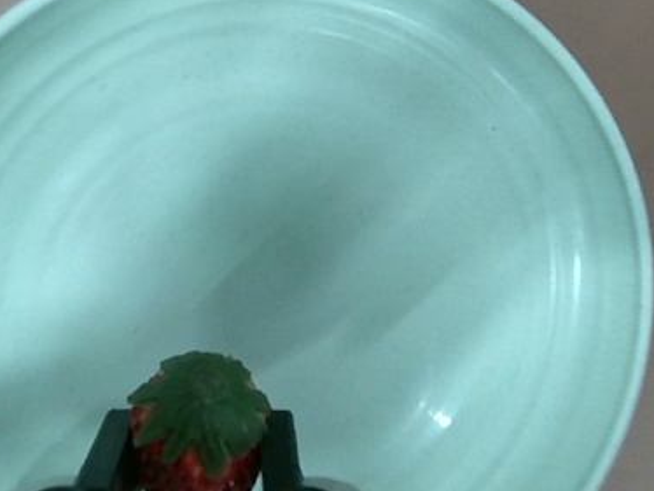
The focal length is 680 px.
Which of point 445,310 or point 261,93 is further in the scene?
point 445,310

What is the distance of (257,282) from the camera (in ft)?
0.586

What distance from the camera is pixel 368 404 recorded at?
0.640ft

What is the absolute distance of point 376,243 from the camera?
0.606 ft

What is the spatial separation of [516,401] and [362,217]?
0.070m

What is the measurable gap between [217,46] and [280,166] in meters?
0.034

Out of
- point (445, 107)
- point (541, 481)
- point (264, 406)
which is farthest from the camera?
point (541, 481)

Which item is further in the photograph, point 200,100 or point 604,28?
point 604,28

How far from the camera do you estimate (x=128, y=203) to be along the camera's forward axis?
16.4cm

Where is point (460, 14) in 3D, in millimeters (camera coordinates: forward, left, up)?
(162, -31, 55)

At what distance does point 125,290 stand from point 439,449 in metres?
0.101

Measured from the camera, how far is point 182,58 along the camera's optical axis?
6.19 inches

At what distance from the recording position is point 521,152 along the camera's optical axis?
0.181 metres

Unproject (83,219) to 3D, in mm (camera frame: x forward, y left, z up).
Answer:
(162, 60, 6)

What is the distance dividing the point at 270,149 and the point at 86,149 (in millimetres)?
46

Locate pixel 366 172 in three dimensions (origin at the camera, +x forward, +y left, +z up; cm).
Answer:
(17.9, -1.0, 1.9)

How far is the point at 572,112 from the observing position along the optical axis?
17.4cm

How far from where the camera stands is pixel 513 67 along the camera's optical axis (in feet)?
0.556

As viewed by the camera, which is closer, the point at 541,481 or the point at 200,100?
the point at 200,100

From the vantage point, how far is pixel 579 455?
0.200 m

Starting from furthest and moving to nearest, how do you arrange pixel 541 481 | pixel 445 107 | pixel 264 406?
pixel 541 481
pixel 445 107
pixel 264 406

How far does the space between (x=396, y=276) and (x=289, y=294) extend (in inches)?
1.16

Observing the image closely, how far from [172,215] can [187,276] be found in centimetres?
1.7
